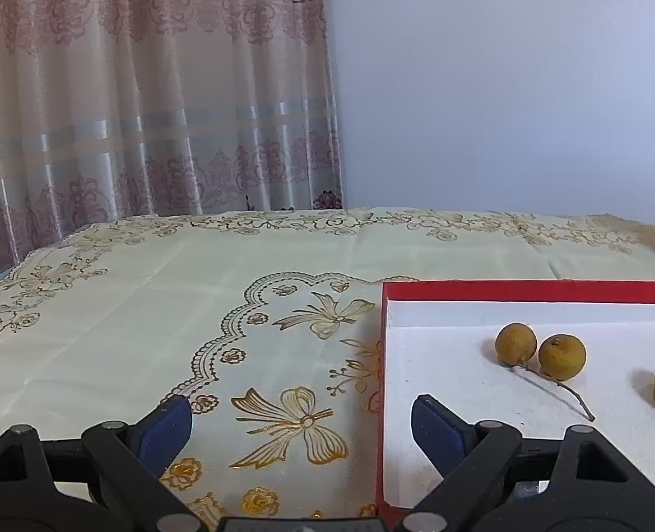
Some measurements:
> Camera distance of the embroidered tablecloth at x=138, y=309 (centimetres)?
Its depth is about 34.7 centimetres.
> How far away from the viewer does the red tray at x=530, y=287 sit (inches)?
Its depth is about 11.2 inches.
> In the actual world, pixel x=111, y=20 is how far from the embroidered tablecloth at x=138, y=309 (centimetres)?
I get 71.0 centimetres.
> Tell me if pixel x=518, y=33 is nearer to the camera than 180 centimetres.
Yes.
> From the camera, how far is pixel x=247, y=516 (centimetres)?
That's 15.8 centimetres.
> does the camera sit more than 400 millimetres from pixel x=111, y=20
Yes.
